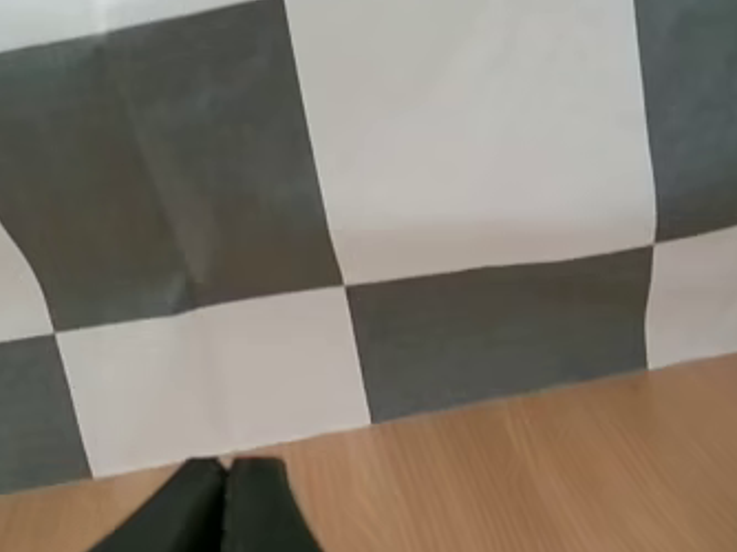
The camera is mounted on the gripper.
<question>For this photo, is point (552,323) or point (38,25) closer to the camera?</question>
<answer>Between point (552,323) and point (38,25), the one that comes first in depth is point (38,25).</answer>
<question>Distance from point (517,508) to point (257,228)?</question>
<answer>The real-world distance between point (257,228) and point (517,508) is approximately 178 millimetres.</answer>
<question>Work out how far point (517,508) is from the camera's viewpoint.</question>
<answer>Along the camera's viewing axis, point (517,508) is 390 millimetres out.</answer>
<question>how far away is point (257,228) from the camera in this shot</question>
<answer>From where the picture was taken, point (257,228) is about 415 millimetres away.</answer>
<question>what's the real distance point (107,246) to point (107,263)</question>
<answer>The distance of point (107,246) from point (107,263) is about 12 millimetres.</answer>
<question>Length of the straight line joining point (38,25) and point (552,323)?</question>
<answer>Measured point to point, point (38,25) and point (552,323) are 292 millimetres apart.</answer>
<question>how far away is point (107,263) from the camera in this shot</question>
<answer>Point (107,263) has a depth from the camera of 423 millimetres.</answer>
